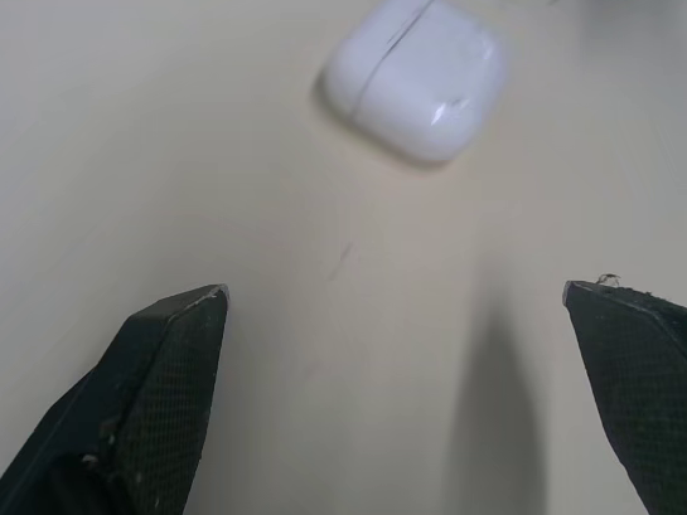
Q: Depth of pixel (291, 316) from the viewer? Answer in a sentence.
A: It's 10.8cm away.
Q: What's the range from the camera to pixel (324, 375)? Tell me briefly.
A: 10.3cm from the camera.
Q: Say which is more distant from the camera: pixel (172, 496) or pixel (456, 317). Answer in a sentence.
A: Pixel (456, 317) lies farther out.
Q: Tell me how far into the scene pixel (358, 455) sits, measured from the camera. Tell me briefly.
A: Around 9.6cm.
